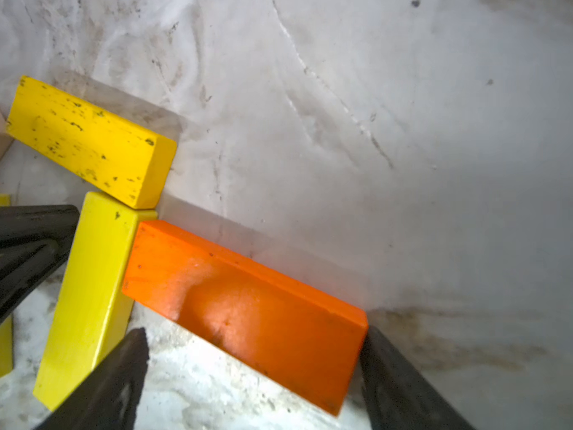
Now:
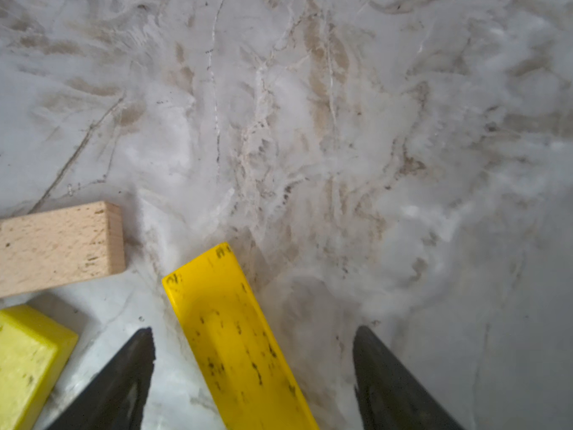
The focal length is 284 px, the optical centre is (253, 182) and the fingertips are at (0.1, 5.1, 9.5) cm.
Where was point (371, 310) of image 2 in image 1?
[168, 21]
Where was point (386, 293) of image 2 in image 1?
out of view
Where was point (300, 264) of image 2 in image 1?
[107, 36]
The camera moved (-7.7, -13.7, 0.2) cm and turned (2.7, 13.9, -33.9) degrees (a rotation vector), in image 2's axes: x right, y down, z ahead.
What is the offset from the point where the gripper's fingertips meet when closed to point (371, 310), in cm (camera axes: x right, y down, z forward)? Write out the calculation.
Match in image 1: (168, 21)
Lens distortion: small
With the camera's turn undone = (168, 21) rotated by (-2.7, -13.9, 33.9) degrees = (203, -12)
Disparity in y = -12 - 310 = -322 px
Pixels from centre = -12 - 182 = -194 px
Depth = (focal length × move down - pixels from centre × move ahead) / disparity = (284 × (-13.7) - (-194) × 0.2) / (-322) = (-3890.8 - (-38.8)) / (-322) = -3852 / (-322) = 12.0 cm
Right of the camera ≈ 5.0 cm
Down from the camera ≈ 5.1 cm
Offset = (right, down, depth) - fingertips = (5.0, 5.1, 12.0) - (0.1, 5.1, 9.5) = (4.9, 0.0, 2.5) cm
Would closing now pinch that exact spot? no
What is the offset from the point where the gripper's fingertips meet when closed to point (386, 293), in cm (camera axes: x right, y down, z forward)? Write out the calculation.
Match in image 1: out of view, so can't triangulate
Depth by eye ≈ 12.7 cm
Right of the camera ≈ 6.0 cm
Down from the camera ≈ 4.6 cm
Offset = (right, down, depth) - fingertips = (6.0, 4.6, 12.7) - (0.1, 5.1, 9.5) = (5.9, -0.5, 3.2) cm
Would closing now pinch that exact spot? no
